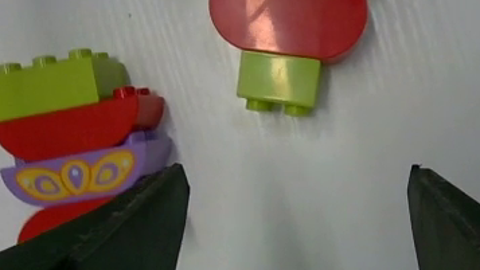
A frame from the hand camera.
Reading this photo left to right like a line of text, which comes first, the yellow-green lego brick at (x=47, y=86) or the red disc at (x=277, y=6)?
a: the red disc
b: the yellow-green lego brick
b
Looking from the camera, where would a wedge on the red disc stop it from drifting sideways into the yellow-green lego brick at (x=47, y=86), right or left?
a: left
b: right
a
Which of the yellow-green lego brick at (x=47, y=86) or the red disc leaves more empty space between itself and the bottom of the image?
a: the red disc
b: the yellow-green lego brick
a
